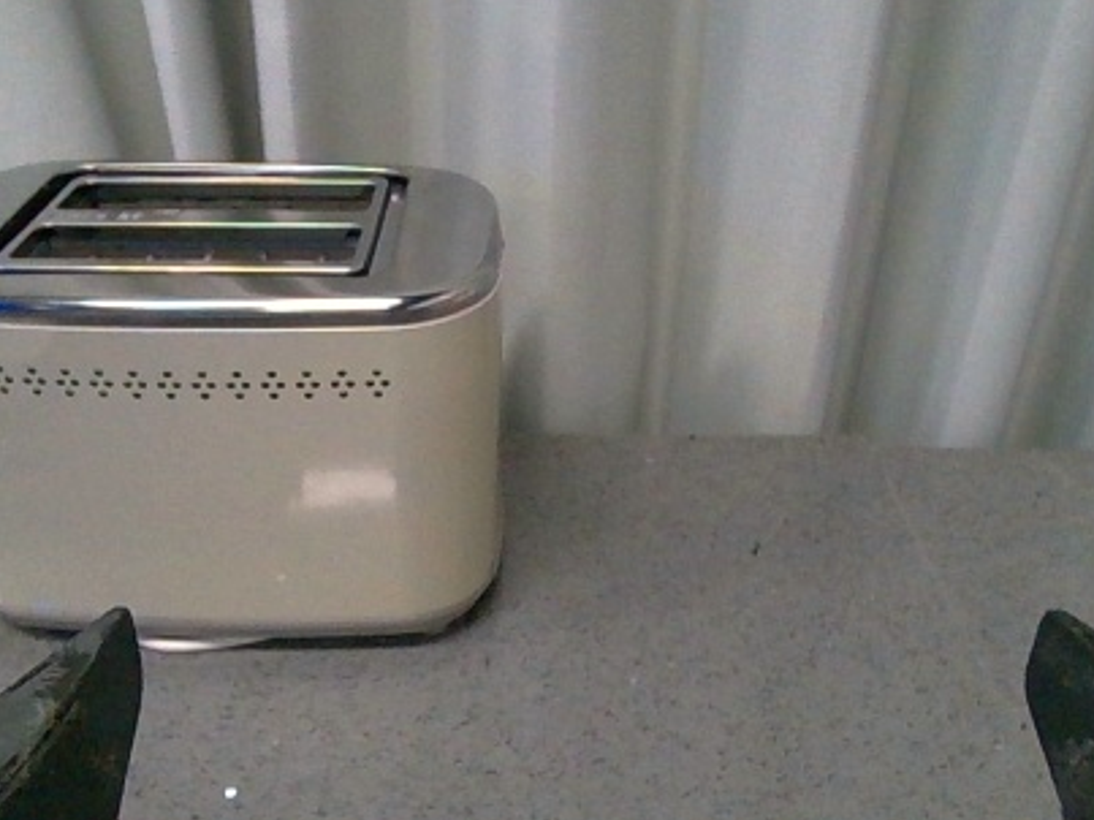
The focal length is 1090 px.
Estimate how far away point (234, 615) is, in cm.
47.5
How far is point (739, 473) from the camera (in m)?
0.619
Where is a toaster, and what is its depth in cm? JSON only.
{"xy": [210, 384], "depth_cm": 41.2}
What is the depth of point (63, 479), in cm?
44.0
